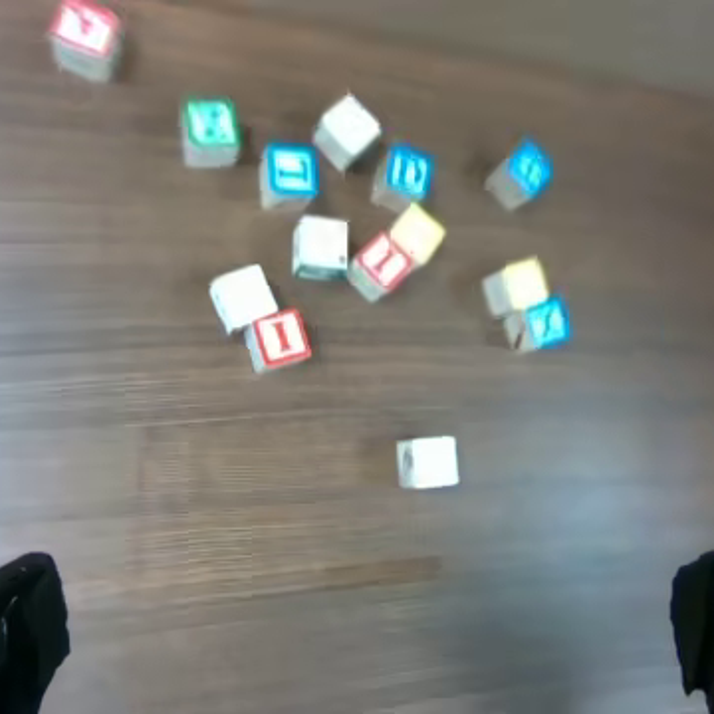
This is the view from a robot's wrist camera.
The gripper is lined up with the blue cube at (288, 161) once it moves 2.4 inches to the left and 0.2 inches up.
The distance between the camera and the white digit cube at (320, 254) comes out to 16.1 inches.
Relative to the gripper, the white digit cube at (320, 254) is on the left.
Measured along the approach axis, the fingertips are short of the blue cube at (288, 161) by 13.9 inches.
